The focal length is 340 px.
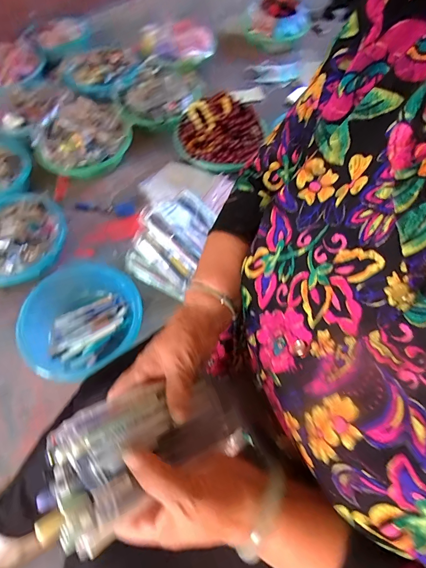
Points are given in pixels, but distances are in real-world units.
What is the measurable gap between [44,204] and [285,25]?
1.010 metres

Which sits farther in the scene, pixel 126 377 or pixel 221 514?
pixel 126 377

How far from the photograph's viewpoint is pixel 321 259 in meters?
0.252

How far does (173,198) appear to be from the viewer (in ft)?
2.374

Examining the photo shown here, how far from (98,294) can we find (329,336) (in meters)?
0.577

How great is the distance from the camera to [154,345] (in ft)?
1.092

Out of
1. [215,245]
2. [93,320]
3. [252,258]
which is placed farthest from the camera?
[93,320]

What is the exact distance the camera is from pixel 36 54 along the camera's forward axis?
109.1 cm

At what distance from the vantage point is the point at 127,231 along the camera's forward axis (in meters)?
0.804

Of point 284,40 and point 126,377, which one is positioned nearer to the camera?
point 126,377

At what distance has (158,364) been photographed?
1.048 ft

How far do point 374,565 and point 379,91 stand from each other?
0.335 m

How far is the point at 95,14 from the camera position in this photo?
52.20 inches

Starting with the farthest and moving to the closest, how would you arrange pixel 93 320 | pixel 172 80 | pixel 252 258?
pixel 172 80 > pixel 93 320 > pixel 252 258

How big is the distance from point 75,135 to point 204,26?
78.9cm

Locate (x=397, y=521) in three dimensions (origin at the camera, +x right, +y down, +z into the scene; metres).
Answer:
(0.115, 0.147, 0.210)

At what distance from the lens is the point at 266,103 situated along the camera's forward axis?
1.073m

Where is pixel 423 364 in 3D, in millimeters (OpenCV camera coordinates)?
(124, 48, 198)

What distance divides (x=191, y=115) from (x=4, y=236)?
515 mm

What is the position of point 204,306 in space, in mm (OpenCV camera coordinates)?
(-9, 23, 347)

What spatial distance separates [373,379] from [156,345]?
0.640 feet

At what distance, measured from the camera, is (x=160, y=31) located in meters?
1.105

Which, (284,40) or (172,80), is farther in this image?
(284,40)
